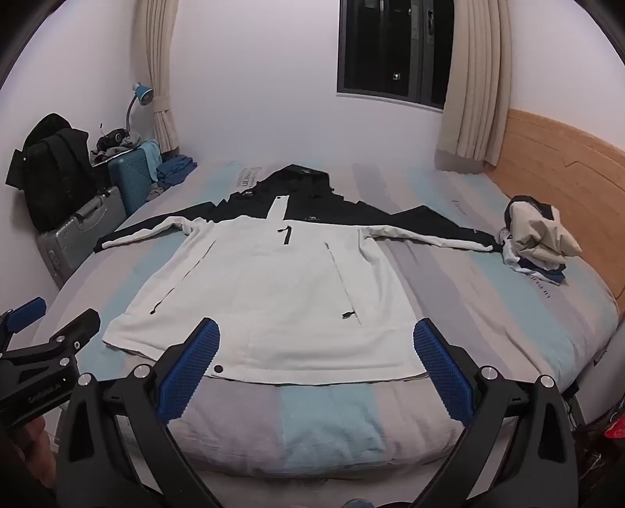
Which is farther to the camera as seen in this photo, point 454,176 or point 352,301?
point 454,176

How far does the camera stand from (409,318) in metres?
0.43

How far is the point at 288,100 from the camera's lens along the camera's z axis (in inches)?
43.45

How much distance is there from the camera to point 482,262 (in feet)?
2.04

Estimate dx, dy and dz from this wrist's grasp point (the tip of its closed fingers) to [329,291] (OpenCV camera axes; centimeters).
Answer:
(2.0, 4.1, 36.6)

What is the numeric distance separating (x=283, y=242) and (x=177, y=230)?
37.9 centimetres

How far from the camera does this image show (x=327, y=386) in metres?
0.33

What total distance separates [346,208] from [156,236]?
67.4 cm

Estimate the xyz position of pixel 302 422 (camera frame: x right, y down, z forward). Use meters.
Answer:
(-0.023, 0.236, 0.279)

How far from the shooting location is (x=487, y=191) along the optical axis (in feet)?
3.81

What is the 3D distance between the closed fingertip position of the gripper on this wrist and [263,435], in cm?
26.2

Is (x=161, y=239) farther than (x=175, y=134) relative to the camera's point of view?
No

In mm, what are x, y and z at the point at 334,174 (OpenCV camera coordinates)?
(77, -398, 1157)

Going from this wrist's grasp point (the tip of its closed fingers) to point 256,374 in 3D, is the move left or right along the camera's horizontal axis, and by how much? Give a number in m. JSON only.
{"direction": "left", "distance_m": 0.097}

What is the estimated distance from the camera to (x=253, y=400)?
0.979ft

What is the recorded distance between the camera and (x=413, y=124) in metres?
1.20

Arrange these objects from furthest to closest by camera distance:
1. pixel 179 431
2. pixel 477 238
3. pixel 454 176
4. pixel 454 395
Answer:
1. pixel 454 176
2. pixel 477 238
3. pixel 179 431
4. pixel 454 395

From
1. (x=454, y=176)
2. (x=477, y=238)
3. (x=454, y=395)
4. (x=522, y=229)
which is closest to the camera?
(x=454, y=395)

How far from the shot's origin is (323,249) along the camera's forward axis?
62.8 centimetres

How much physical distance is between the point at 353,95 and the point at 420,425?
1.40 m

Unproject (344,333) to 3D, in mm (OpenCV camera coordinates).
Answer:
(45, 137, 404)

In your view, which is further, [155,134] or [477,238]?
[155,134]

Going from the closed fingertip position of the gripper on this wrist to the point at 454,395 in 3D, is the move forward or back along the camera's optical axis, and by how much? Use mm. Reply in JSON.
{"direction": "back", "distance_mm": 64}

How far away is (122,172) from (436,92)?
1791 millimetres

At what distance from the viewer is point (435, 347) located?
0.285 feet

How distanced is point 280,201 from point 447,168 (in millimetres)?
1147

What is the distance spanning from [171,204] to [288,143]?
0.71 metres
